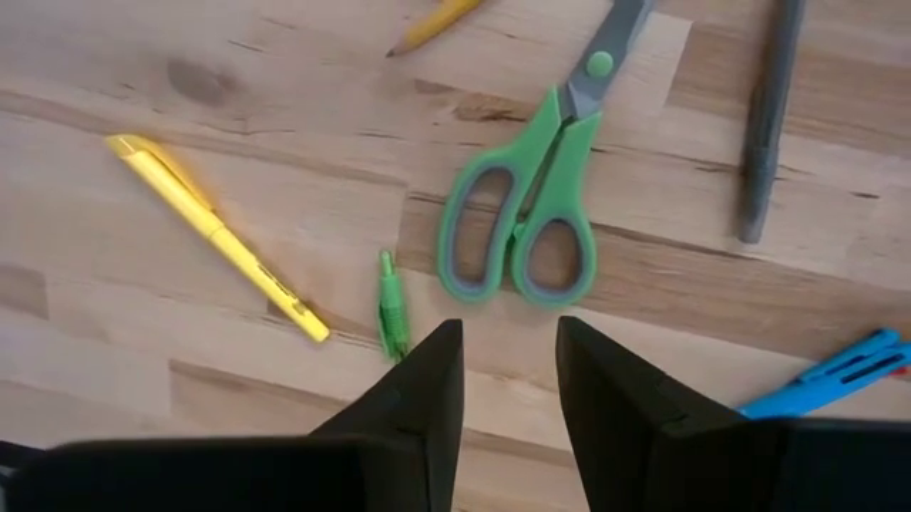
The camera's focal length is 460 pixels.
Is my end effector aligned on the green-handled scissors inside 0.03 m? -> yes
Say the depth of the yellow highlighter. A rough figure will do. -> 0.22 m
how far left or right do the fingers have to go to be in line with the short green pen near (x=390, y=305)
A rough figure will do. -> 0.05 m left
How far from the tips of my gripper is the blue pen near (x=834, y=376)? A rough figure will do. -> 0.21 m
